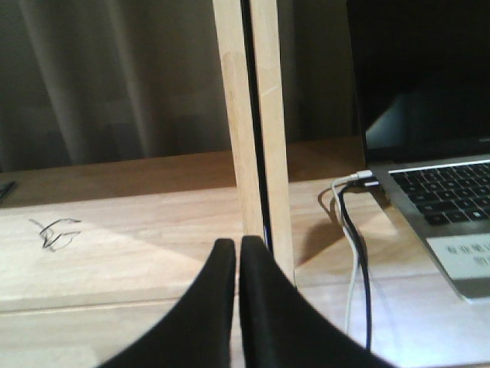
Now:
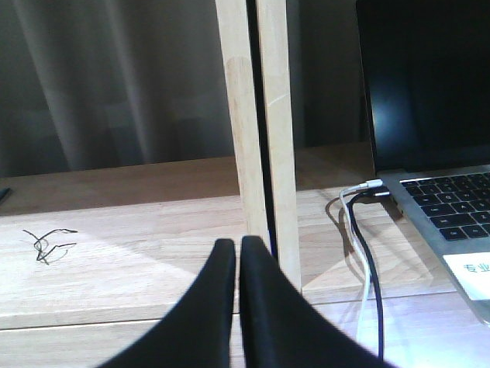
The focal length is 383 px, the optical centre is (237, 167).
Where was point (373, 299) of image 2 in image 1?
[361, 281]
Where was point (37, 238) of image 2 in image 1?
[43, 228]
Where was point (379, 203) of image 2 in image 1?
[368, 193]
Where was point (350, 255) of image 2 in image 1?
[340, 240]
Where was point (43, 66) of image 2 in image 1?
[45, 64]
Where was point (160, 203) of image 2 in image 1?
[160, 195]
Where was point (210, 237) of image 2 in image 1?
[208, 226]
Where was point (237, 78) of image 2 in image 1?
[232, 71]
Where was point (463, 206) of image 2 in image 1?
[447, 194]
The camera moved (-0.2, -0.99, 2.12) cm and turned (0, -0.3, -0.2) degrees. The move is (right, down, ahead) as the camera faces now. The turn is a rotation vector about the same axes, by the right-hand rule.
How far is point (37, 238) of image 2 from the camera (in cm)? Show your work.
Same point in image 1: (43, 228)
Lens distortion: small
Without the rotation = (43, 228) rotated by (0, 0.3, 0.2) degrees = (45, 227)
Parallax in y = 227 − 238 = -11 px
Pixels from centre = 227 − 167 = 60 px
Depth = (focal length × move down − pixels from centre × move ahead) / parallax = (383 × (-0.99) − 60 × 2.12) / (-11) = (-379.17 − 127.2) / (-11) = -506.37 / (-11) = 46.0 cm
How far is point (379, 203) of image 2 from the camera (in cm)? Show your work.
Same point in image 1: (368, 193)
Lens distortion: small
Without the rotation = (368, 193) rotated by (0, 0.3, 0.2) degrees = (370, 194)
Parallax in x = 370 − 379 = -9 px, too small to triangulate
Depth ≈ 44.1 cm
